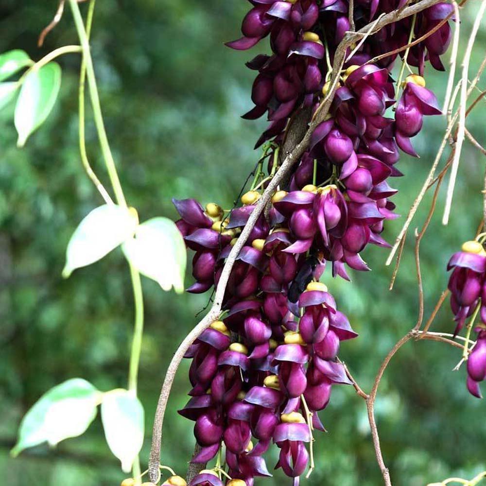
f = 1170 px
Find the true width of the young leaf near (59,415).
about 3.7 cm
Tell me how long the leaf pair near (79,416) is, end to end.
about 8.4 cm
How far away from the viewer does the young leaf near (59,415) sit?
about 82.3 cm
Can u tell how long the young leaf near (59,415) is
about 7.4 cm
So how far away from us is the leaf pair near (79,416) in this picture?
about 82.8 cm
